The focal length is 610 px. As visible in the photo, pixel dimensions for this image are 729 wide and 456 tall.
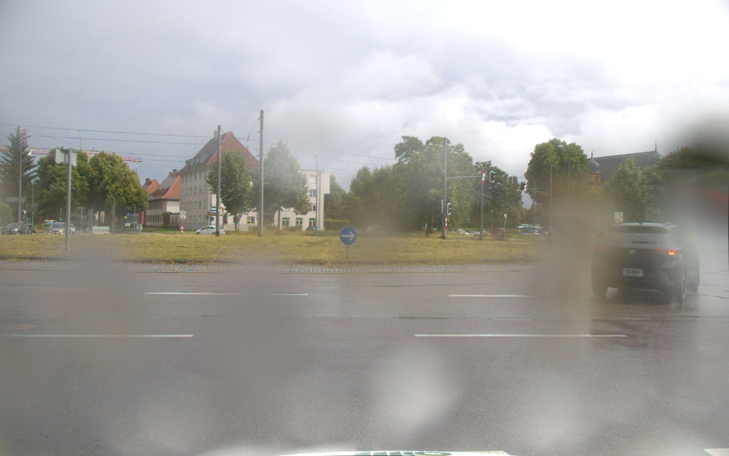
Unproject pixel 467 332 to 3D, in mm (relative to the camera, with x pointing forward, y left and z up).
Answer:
(8609, -1359, -1444)

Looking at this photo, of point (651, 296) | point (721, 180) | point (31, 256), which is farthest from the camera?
point (721, 180)

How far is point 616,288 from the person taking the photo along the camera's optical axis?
12.3 m

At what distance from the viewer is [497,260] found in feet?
70.4

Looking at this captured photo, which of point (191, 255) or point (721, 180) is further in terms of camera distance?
point (721, 180)

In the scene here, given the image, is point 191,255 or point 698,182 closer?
point 191,255

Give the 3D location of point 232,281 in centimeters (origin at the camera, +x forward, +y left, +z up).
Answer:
(1439, 323, -128)

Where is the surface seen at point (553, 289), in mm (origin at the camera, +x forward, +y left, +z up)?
(14026, -4182, -1419)

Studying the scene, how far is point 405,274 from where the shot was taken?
16.7 meters

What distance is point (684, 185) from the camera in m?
58.8

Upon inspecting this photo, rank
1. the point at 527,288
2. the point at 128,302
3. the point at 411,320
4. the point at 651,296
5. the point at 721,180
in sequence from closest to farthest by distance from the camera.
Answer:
the point at 411,320
the point at 128,302
the point at 651,296
the point at 527,288
the point at 721,180

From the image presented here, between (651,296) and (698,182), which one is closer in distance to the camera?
(651,296)

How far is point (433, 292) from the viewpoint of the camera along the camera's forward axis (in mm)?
12699

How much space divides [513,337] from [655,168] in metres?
59.6

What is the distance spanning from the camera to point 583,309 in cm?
1077

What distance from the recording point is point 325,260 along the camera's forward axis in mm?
19041

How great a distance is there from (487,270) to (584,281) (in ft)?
20.1

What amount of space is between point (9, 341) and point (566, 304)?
352 inches

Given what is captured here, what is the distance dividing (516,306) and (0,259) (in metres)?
15.8

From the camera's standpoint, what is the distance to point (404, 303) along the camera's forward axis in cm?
1120

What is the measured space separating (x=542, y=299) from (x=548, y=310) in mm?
1461

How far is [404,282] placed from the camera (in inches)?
577

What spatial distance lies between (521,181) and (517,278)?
49.7 meters
